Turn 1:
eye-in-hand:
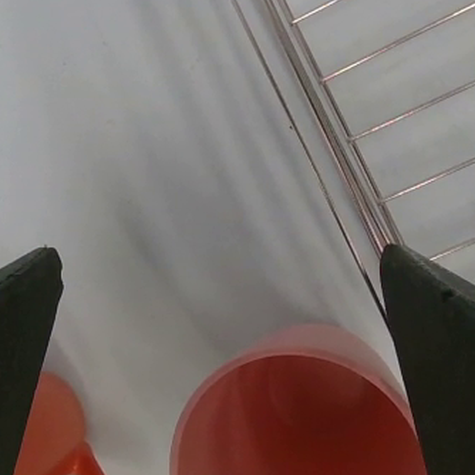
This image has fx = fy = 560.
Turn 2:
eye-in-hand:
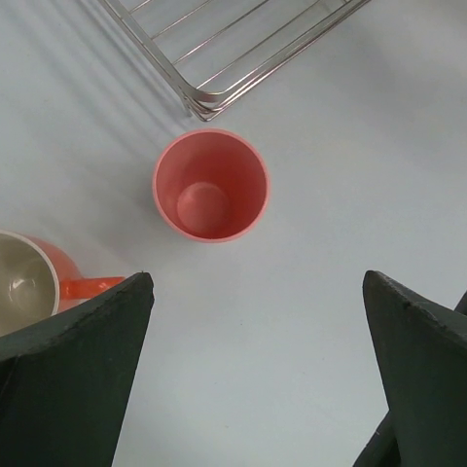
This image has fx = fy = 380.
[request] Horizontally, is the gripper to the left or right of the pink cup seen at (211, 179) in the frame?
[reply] right
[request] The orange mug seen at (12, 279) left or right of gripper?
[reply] left
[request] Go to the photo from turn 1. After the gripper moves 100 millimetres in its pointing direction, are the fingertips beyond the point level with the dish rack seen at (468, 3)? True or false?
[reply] False
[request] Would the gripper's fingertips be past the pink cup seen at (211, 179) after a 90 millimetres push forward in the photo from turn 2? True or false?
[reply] False
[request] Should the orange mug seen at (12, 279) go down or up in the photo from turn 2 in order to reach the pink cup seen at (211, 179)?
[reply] up
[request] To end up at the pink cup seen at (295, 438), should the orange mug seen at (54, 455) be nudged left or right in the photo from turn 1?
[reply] right
